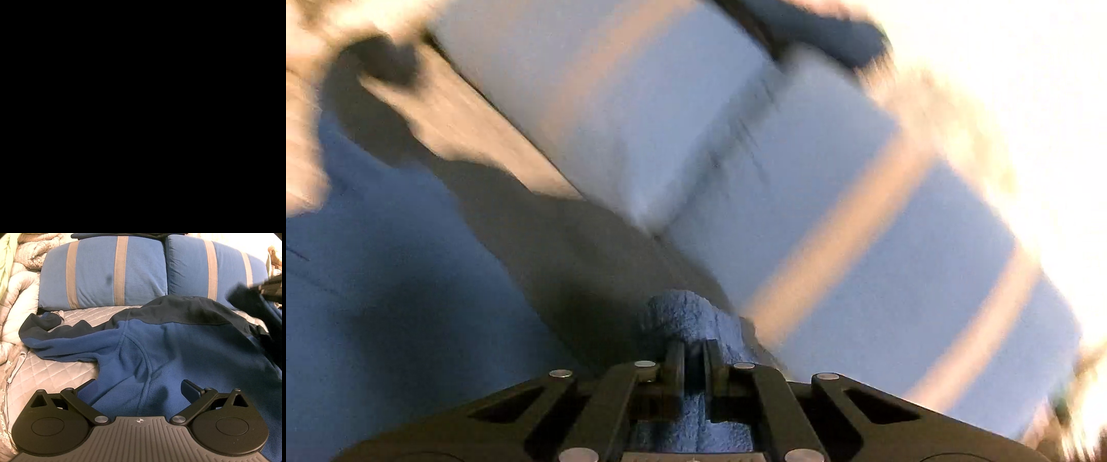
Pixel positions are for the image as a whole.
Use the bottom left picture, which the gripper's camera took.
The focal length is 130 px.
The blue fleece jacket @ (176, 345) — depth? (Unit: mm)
About 264 millimetres
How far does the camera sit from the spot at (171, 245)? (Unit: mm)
About 399 millimetres
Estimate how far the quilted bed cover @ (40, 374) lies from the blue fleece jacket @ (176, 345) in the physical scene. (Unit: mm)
About 329 millimetres
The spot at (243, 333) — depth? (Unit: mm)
About 313 millimetres
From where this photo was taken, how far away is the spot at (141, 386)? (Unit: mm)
About 189 millimetres
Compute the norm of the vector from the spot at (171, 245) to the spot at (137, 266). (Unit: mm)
About 181 millimetres
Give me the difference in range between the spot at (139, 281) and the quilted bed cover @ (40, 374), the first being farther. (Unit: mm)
About 202 millimetres
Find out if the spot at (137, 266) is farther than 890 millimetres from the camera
No
